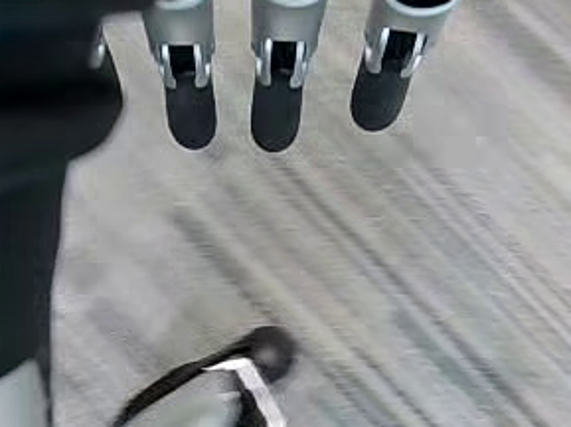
Q1. What is the distance between the camera and the surface at <103, 364> in cm? Round it.
A1. 59 centimeters.

Q2. What is the distance between the camera and the surface at <257, 242> in cm? Round it.
A2. 63 centimeters.

Q3. what depth is the surface at <129, 109> at
[cm] Round it.
A3. 66 centimeters.

Q4. What's the distance from my viewpoint to the surface at <109, 85> in cm? Round it.
A4. 7 centimeters.

Q5. Find the depth of the surface at <80, 366>. [cm] Round it.
A5. 59 centimeters.

Q6. What is the Euclidean distance between the surface at <80, 366> and the surface at <257, 242> in cm? Round it.
A6. 23 centimeters.

